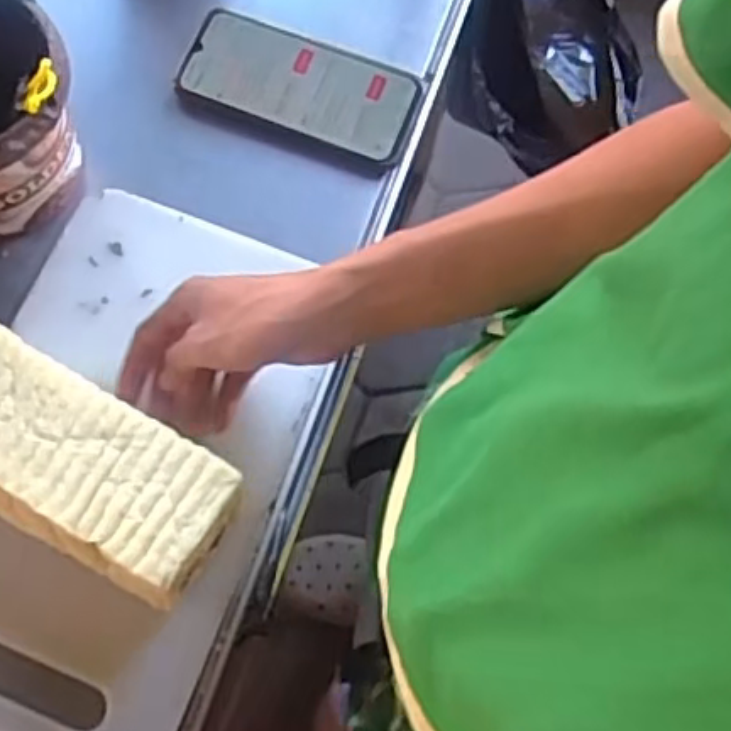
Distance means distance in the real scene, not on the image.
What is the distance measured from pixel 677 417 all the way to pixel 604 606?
0.222 feet

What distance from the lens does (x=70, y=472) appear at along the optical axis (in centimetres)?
52.4

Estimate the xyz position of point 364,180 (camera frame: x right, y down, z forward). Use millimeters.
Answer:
(-1, -130, 673)

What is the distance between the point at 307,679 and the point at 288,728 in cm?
6.4

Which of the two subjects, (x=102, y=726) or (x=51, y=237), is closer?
(x=102, y=726)

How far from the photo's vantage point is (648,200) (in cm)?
49.4

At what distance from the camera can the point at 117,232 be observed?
642mm

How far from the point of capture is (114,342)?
616 mm

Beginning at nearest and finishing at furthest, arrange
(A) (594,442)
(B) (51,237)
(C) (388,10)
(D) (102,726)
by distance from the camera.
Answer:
(A) (594,442)
(D) (102,726)
(B) (51,237)
(C) (388,10)

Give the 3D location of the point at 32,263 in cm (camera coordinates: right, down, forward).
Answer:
(-21.9, -6.8, 62.9)

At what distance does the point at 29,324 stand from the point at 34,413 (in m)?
0.109

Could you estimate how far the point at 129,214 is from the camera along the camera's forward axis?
64.6 cm

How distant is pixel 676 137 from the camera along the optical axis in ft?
1.576

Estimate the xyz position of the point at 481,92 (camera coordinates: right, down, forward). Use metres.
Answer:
(0.113, -0.269, 0.943)

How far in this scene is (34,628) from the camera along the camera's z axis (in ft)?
1.893

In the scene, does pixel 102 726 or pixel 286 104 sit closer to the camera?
pixel 102 726

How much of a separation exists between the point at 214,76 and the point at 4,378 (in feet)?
0.870

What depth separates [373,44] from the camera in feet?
2.298

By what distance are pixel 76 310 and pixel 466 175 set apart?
98.4cm

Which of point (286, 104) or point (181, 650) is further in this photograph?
point (286, 104)

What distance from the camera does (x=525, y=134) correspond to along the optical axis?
0.944 m

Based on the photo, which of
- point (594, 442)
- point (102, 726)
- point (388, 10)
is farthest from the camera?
point (388, 10)

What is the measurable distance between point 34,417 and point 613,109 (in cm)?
63.2
